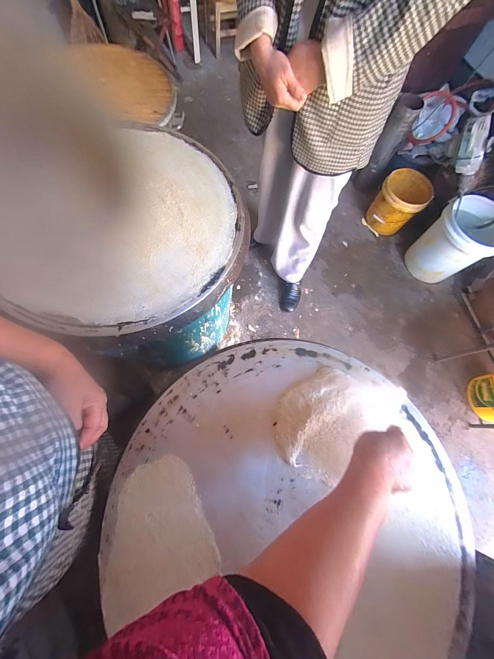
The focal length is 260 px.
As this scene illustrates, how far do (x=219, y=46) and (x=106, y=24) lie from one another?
0.763 m

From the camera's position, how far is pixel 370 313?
143.7 cm

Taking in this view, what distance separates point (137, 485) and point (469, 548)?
24.21 inches

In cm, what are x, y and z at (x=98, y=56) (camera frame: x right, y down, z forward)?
(-66.6, -122.4, 115.4)

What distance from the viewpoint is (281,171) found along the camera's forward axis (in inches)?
39.94

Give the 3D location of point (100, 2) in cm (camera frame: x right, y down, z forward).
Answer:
(-89.5, -199.6, 157.3)

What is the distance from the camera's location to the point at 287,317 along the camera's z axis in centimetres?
138.4

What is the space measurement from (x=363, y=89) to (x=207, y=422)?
0.788 metres

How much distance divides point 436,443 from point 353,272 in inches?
46.58

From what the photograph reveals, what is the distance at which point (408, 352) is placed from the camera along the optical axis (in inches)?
55.20

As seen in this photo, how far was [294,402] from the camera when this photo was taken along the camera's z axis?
19.33 inches

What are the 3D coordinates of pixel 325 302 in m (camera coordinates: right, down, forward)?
(0.441, -0.153, 1.446)

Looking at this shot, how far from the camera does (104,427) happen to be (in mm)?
378

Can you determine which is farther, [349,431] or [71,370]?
[349,431]

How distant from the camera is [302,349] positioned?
552 mm

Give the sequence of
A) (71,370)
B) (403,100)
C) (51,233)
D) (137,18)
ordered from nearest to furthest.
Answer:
(71,370) → (51,233) → (403,100) → (137,18)

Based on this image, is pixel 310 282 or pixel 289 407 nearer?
pixel 289 407

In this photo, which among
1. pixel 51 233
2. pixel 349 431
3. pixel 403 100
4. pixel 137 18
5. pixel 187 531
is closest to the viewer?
pixel 187 531

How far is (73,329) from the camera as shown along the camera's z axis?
53.4 cm

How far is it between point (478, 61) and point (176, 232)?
1.706 m

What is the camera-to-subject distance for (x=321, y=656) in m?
0.174

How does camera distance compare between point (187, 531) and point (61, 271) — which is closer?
point (187, 531)

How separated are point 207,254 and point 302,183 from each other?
0.485 meters
